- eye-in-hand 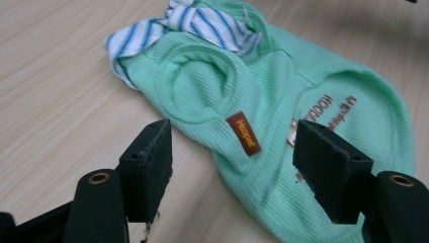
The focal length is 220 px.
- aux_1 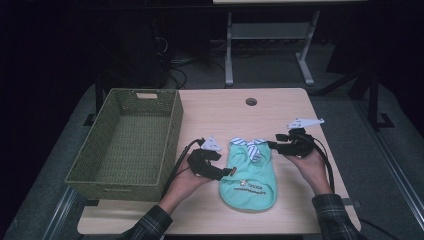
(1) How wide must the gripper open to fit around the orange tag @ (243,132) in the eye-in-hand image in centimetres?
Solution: 1.1cm
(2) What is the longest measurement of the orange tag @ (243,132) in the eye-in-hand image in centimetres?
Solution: 3.0cm
